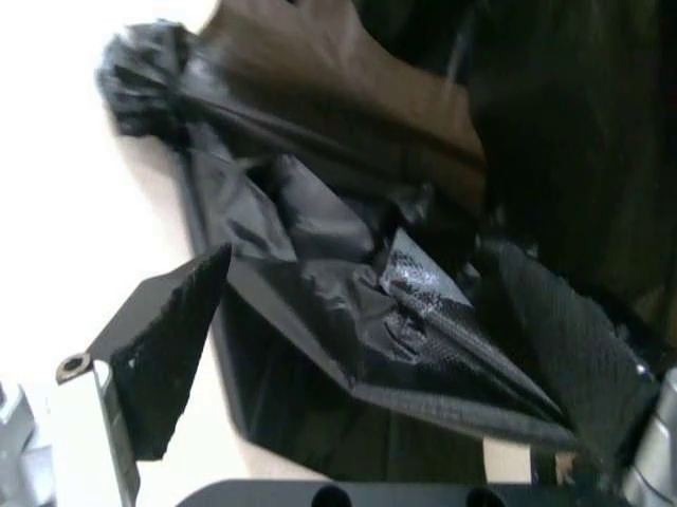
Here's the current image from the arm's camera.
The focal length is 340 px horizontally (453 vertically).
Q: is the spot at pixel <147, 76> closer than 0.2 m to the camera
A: no
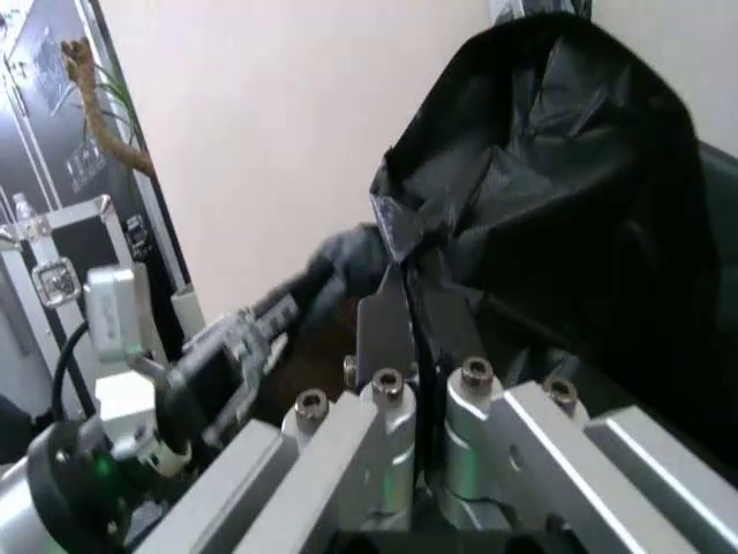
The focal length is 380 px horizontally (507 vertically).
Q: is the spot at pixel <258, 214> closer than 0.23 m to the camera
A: no
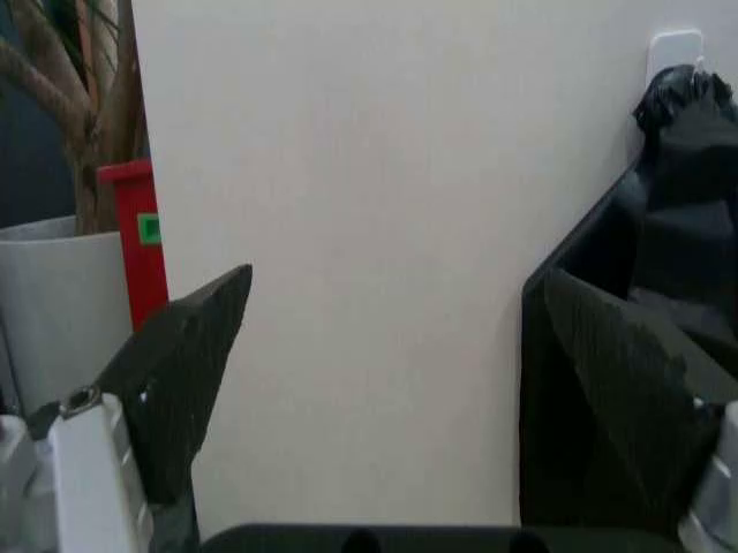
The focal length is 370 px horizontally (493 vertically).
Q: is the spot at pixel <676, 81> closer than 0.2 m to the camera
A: no
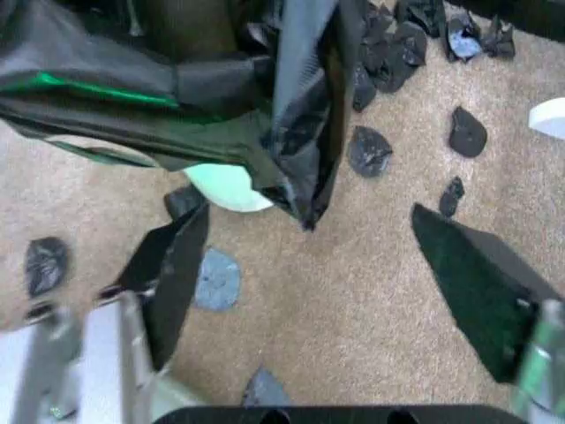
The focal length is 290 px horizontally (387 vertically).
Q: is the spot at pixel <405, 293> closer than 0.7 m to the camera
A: yes
